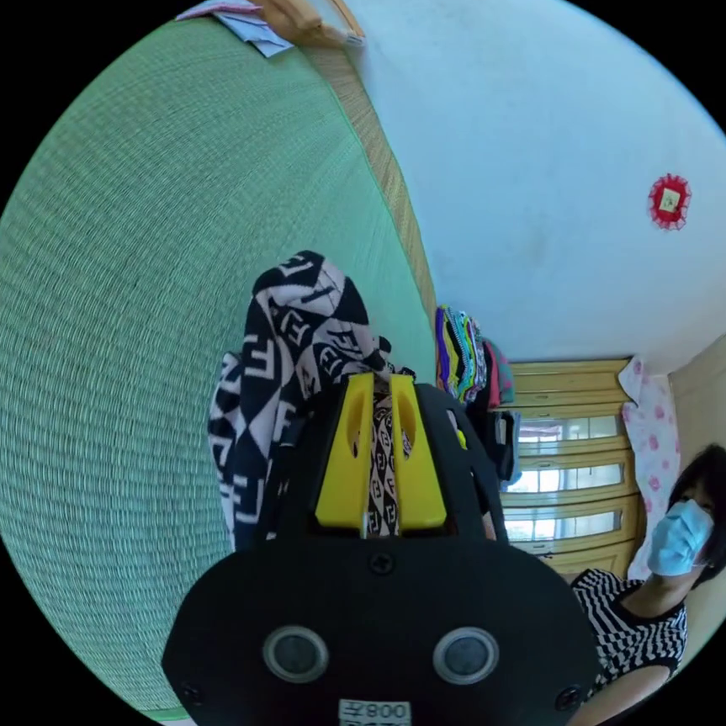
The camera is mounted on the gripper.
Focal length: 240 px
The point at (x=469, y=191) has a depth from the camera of 29 inches.
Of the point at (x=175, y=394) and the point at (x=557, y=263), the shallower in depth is the point at (x=175, y=394).
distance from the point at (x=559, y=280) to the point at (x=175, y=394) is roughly 61 inches
